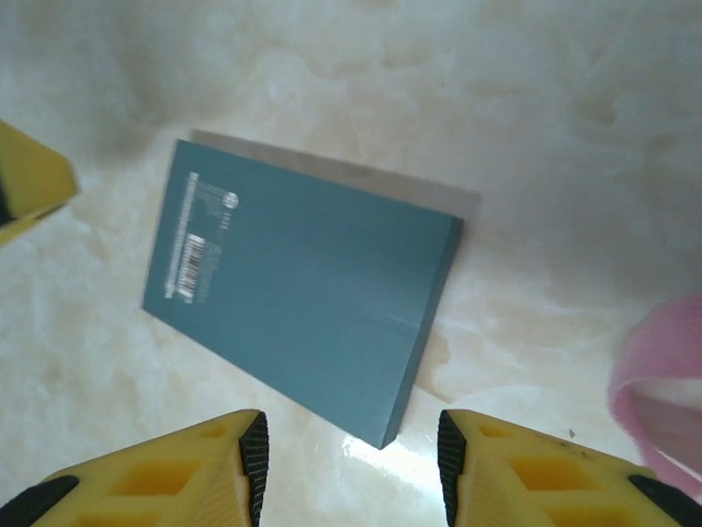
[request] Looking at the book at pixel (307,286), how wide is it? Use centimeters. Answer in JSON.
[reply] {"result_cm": 9.0}
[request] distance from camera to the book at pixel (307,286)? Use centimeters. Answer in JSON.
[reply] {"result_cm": 17.6}
